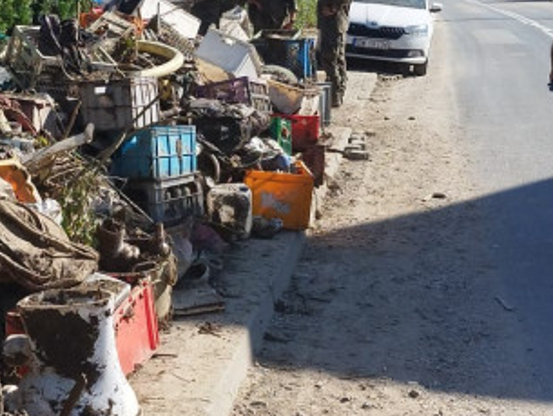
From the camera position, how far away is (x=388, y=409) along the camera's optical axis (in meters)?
6.30

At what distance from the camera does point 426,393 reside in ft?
21.4

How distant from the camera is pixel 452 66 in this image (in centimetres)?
2523

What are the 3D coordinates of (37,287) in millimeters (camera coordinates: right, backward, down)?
(-1090, -6251, 364)

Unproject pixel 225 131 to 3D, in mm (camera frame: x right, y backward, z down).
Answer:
(-383, -10375, -571)

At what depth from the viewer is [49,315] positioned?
214 inches

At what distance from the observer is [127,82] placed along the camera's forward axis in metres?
9.54

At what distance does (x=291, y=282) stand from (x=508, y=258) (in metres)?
1.49

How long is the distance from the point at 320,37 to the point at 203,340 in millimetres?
10004

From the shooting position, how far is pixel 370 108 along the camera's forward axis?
60.5 ft

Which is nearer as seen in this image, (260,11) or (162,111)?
(162,111)

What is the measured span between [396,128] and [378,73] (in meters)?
7.04

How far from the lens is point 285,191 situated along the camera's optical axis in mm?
9536

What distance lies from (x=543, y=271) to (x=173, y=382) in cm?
334

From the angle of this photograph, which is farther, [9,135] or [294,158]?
[294,158]

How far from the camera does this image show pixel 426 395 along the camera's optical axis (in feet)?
21.3

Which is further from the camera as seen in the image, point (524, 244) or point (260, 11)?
point (260, 11)

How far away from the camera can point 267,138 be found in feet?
35.8

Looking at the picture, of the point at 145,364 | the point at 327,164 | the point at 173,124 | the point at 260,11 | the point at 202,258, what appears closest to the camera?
the point at 145,364

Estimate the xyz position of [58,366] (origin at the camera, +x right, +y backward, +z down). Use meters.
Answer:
(-0.86, -5.45, 0.62)

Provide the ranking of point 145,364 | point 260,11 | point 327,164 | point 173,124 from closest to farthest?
point 145,364, point 173,124, point 327,164, point 260,11

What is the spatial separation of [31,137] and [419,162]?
5369mm

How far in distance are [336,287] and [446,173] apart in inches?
177
